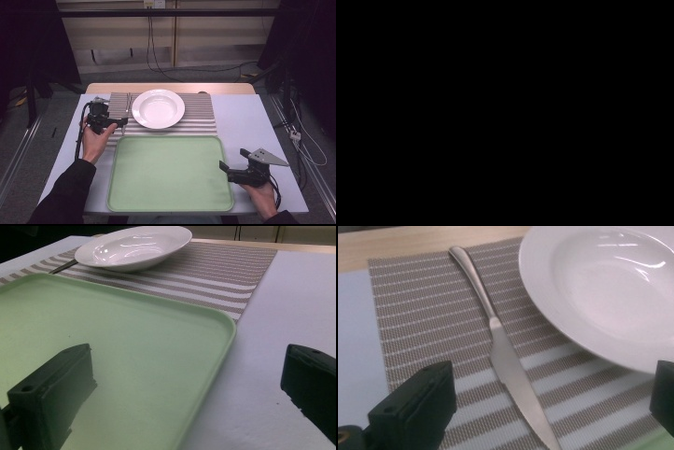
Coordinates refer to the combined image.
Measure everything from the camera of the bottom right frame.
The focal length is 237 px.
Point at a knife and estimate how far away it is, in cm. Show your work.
Location: (513, 362)
Edges: (491, 365), (515, 353)
Apparent span = sqrt((515 - 491)^2 + (365 - 353)^2) = 27 px
Actual span ≈ 2.1 cm
Depth = focal length * actual span / apparent span = 237 * 2.1 / 27 = 18.4 cm
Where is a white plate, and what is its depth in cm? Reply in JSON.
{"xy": [637, 291], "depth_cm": 23.8}
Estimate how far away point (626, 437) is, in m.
0.17
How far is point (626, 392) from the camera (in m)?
0.18
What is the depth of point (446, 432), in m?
0.15
